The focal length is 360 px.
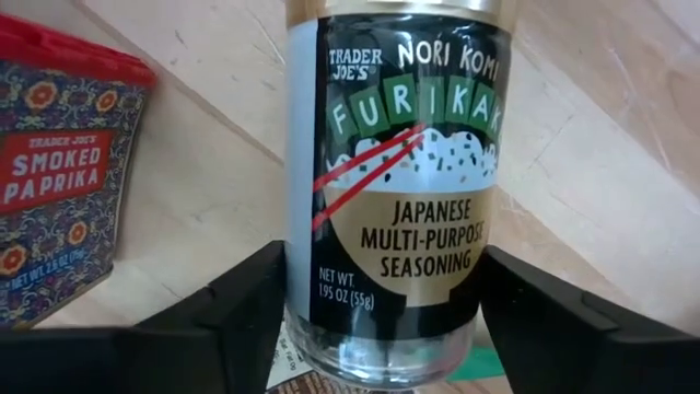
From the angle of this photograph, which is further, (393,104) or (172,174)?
(172,174)

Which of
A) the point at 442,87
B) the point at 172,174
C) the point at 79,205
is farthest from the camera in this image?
the point at 172,174

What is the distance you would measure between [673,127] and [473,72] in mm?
107

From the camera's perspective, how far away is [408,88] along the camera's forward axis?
0.229 ft

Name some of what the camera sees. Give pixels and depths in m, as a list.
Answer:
- smoked paprika tin (61, 176): 0.099 m
- furikake seasoning jar (388, 186): 0.074 m

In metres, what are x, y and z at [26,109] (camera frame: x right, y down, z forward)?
(-0.073, -0.020, 0.080)

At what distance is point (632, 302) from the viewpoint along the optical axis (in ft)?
0.47

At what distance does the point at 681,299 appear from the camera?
0.14m

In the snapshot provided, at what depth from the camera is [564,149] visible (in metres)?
0.13

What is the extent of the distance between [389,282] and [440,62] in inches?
1.86

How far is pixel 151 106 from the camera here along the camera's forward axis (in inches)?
5.02

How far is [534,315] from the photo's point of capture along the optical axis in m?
0.07

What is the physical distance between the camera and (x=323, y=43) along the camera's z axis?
0.07 meters

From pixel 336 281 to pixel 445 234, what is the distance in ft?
0.09

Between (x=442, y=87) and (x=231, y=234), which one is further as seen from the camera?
(x=231, y=234)

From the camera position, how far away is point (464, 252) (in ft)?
0.27

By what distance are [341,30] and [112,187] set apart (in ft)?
0.33

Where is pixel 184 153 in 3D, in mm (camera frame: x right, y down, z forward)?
(-62, -17, 132)
